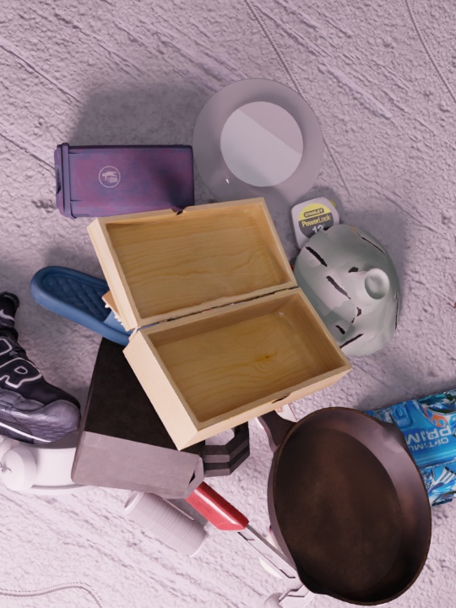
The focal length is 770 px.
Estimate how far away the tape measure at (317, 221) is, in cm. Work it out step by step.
Edges: (294, 233), (335, 206)
Physical size across the view ≈ 6.4 cm
Apparent size = √((335 − 294)² + (233 − 206)²) = 49 px
Depth = focal length × physical size ÷ apparent size = 770 × 6.4 ÷ 49 = 100.6 cm
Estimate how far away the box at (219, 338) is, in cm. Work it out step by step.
Edges: (162, 209), (264, 414)
Physical size across the view ≈ 25.7 cm
Apparent size = √((264 − 162)² + (414 − 209)²) = 229 px
Depth = focal length × physical size ÷ apparent size = 770 × 25.7 ÷ 229 = 86.4 cm
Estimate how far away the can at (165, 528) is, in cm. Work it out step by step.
Edges: (128, 499), (201, 545)
Physical size across the view ≈ 10.9 cm
Apparent size = √((201 − 128)² + (545 − 499)²) = 86 px
Depth = focal length × physical size ÷ apparent size = 770 × 10.9 ÷ 86 = 97.6 cm
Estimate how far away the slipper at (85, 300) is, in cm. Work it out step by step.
Edges: (30, 281), (130, 331)
Physical size across the view ≈ 13.4 cm
Apparent size = √((130 − 30)² + (331 − 281)²) = 112 px
Depth = focal length × physical size ÷ apparent size = 770 × 13.4 ÷ 112 = 92.1 cm
